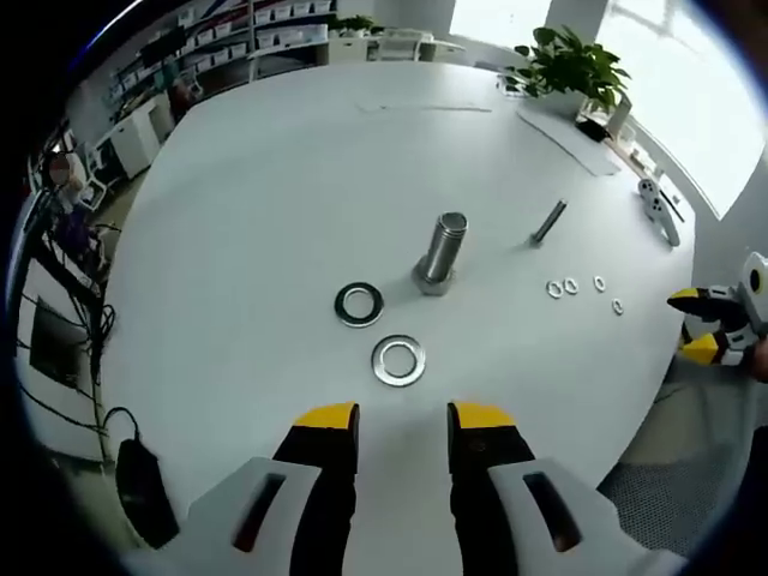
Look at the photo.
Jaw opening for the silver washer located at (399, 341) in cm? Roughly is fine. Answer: 4
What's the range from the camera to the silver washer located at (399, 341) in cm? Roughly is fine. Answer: 17
